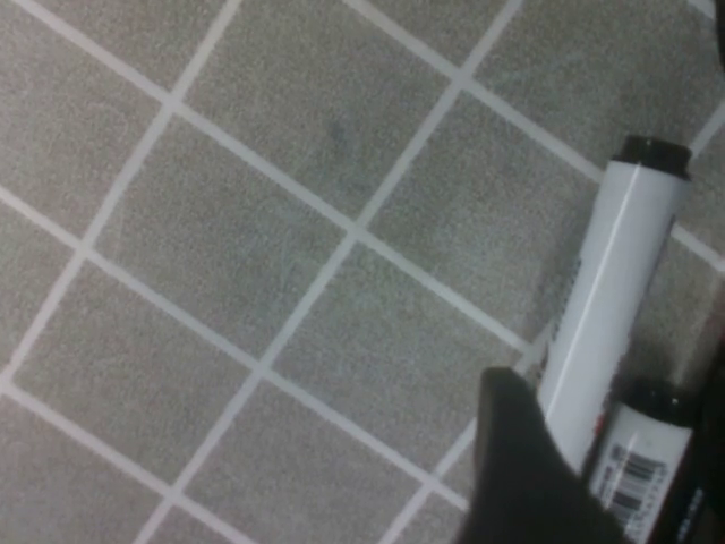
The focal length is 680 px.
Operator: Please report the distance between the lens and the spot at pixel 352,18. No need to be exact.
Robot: around 154mm
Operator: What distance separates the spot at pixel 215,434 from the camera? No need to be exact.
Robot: around 173mm
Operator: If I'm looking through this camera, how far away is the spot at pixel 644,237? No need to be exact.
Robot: around 145mm
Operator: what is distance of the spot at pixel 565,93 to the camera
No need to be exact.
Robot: around 152mm
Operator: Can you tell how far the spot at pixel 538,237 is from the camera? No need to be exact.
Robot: around 158mm
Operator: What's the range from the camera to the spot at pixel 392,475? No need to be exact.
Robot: around 170mm
